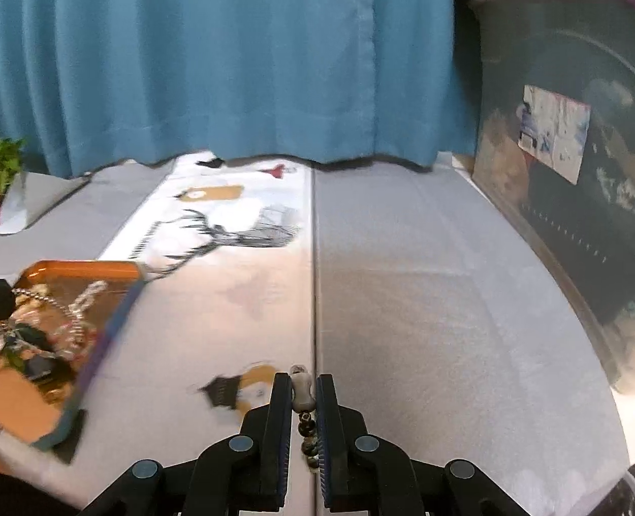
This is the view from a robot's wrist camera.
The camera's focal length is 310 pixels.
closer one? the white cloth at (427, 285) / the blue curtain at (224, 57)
the white cloth
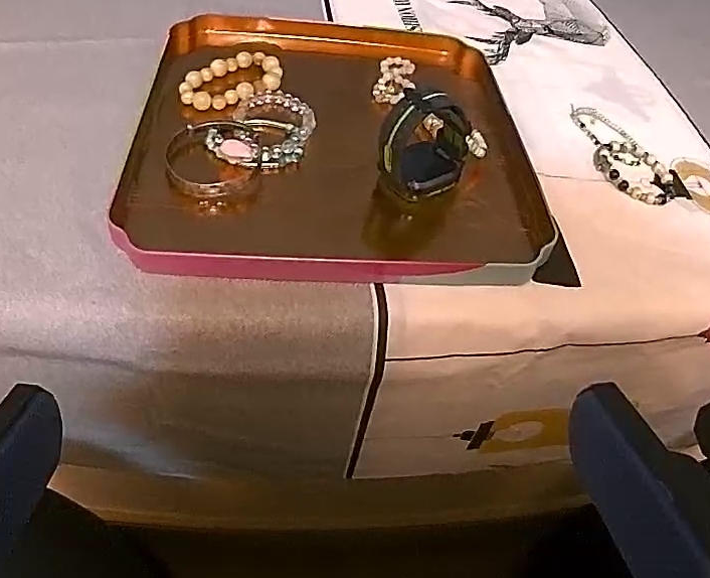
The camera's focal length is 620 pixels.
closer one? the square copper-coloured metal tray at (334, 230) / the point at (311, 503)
the square copper-coloured metal tray at (334, 230)
